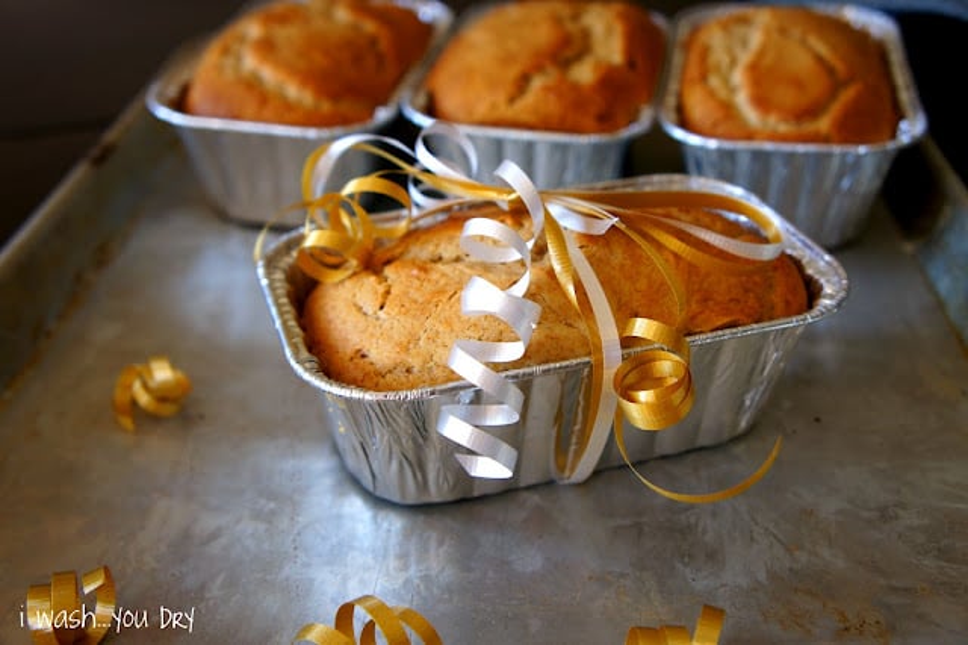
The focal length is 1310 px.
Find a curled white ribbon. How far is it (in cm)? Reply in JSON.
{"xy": [516, 305], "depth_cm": 29.5}
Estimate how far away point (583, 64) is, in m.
0.43
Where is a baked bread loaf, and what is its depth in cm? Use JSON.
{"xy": [433, 277], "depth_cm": 32.6}
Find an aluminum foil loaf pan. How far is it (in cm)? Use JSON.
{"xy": [552, 392], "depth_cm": 30.9}
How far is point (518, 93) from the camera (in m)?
0.42
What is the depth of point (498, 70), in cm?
42.2
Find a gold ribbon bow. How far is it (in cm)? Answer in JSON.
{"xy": [595, 211], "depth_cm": 32.2}
